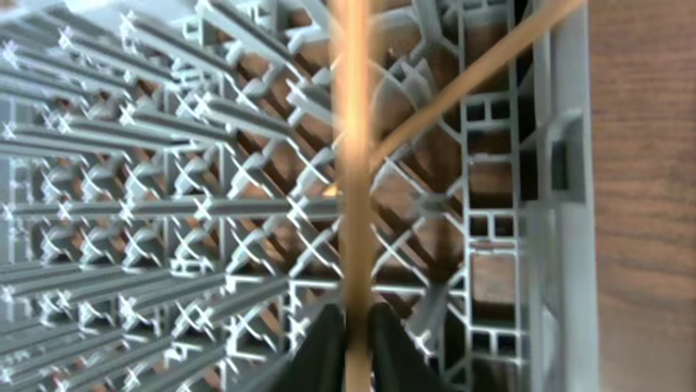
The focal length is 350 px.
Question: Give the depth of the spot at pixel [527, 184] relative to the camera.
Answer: Approx. 7.8 inches.

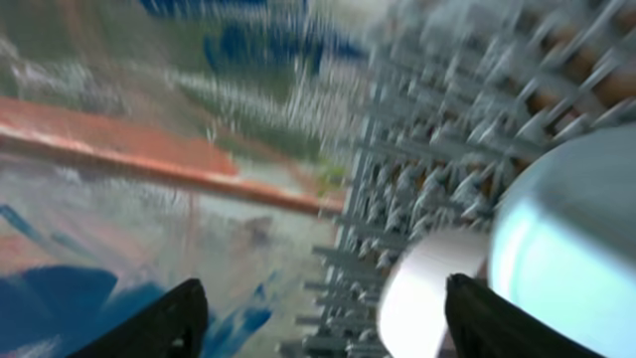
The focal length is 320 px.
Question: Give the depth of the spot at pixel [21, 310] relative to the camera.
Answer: Approx. 18.7 inches.

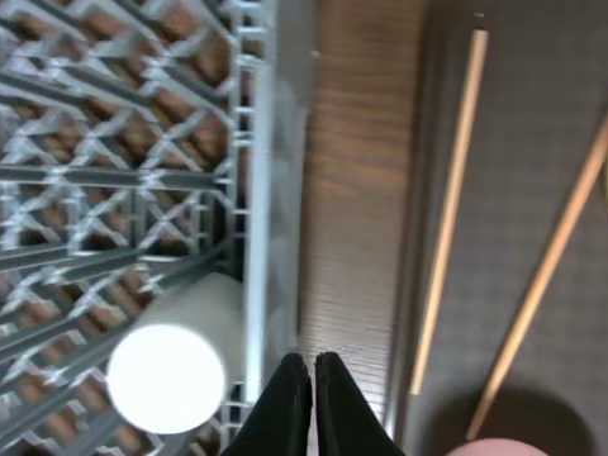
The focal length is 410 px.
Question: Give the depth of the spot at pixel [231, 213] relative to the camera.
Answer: Approx. 10.8 inches.

